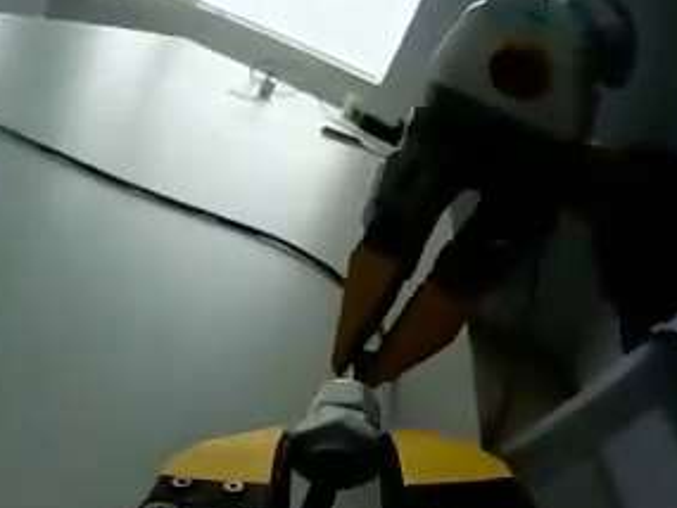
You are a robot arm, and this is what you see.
**How far does the spot at pixel (331,307) lie from the point of view of this shot? Spell it out.**
Forty-seven centimetres

**From where this photo was taken, how far away is the spot at pixel (378,5)? Spell it out.**
Two hundred twenty-three centimetres

**At what distance from the camera does the spot at pixel (583,421) appear? Spell it out.**
Thirty-three centimetres

**Compute the depth of the spot at pixel (17,62) in camera coordinates. Spell it out.**
Sixty-seven centimetres

**Depth-wise, which is further back, the spot at pixel (129,1) or the spot at pixel (635,371)?**
The spot at pixel (129,1)

**How far does the spot at pixel (331,307) sit from the spot at pixel (17,62)? Spell it out.**
Sixty-eight centimetres

**What's the depth of the spot at pixel (198,262) in this frame? Spell it out.**
Forty-three centimetres

**Could you work out the distance between the spot at pixel (378,5) and the spot at pixel (635,371)? Spell it out.**
Two hundred thirty-one centimetres

